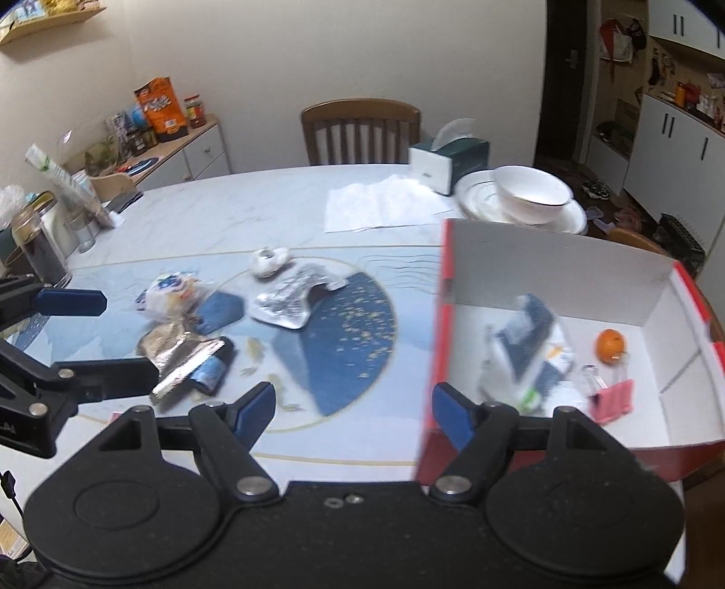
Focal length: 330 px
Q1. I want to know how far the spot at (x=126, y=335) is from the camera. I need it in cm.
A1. About 37.8 centimeters.

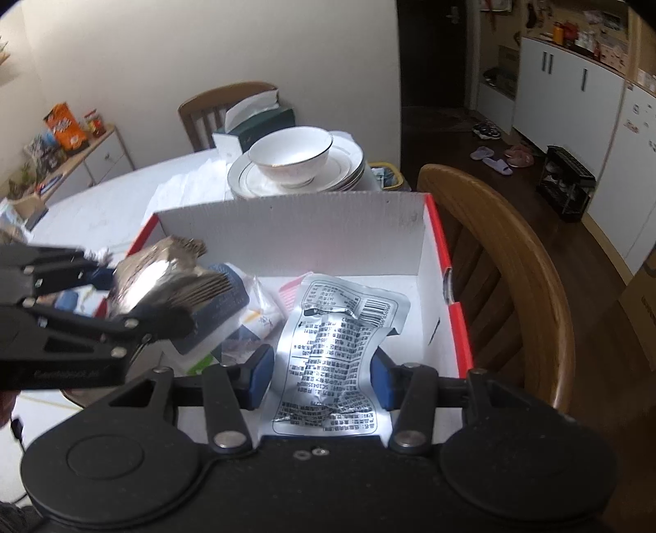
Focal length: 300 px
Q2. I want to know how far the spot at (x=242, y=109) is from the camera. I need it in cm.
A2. About 49.1 centimeters.

